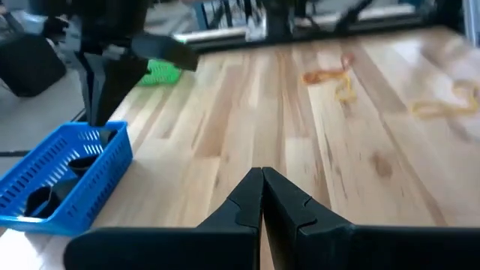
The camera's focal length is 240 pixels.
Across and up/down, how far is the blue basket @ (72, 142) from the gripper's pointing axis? left by 26.0 centimetres, down by 7.4 centimetres
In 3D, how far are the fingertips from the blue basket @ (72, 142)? 35.7 centimetres
